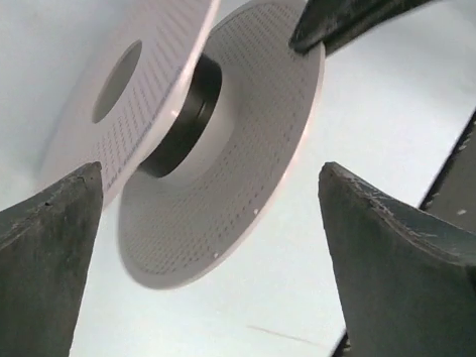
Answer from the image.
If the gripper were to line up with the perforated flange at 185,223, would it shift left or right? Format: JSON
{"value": "left"}
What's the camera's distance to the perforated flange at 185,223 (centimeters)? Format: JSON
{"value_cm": 23}
